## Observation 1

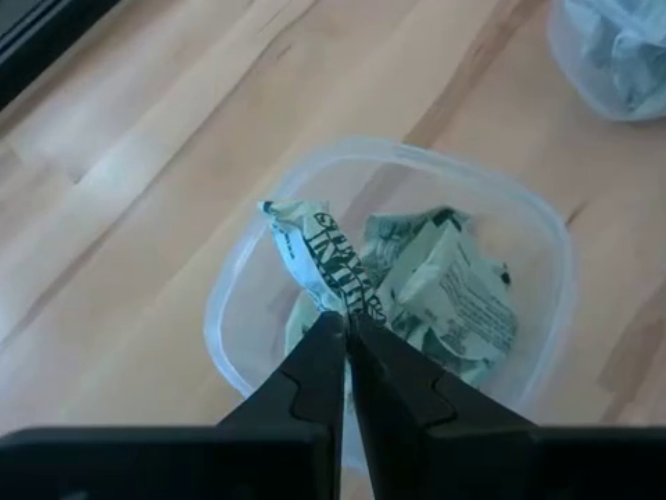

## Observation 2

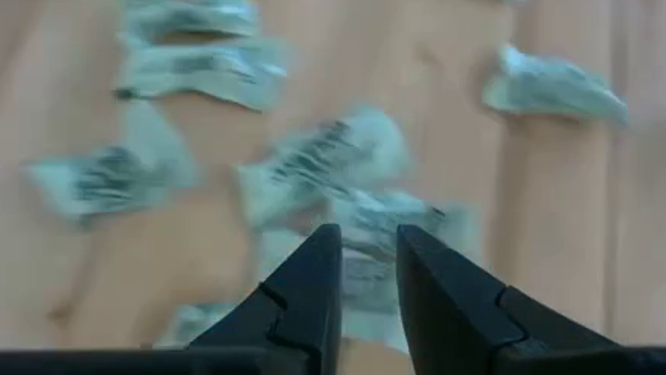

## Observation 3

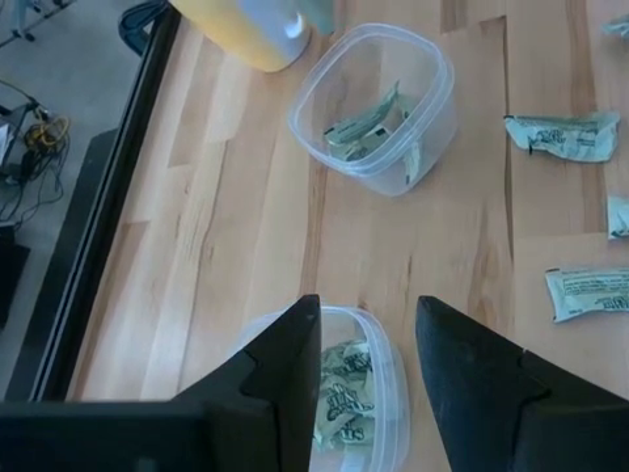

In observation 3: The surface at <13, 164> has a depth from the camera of two thousand eight hundred ten millimetres.
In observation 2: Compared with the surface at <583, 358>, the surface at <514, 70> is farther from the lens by one hundred thirty-seven millimetres.
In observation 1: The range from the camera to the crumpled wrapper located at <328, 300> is one hundred nine millimetres.
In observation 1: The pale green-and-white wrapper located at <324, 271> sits one hundred nine millimetres from the camera.
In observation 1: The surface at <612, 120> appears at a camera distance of one hundred eighty-seven millimetres.
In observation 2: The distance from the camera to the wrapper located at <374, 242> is one hundred sixty-three millimetres.
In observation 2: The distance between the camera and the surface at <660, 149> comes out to one hundred ninety-one millimetres.
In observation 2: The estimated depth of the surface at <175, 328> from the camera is one hundred fifty-three millimetres.
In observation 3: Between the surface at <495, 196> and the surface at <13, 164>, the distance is three thousand three hundred twenty-three millimetres.
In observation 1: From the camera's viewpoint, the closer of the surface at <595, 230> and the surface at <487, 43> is the surface at <595, 230>.
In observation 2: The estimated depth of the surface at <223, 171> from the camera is one hundred seventy-one millimetres.
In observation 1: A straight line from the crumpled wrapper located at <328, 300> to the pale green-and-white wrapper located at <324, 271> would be seven millimetres long.
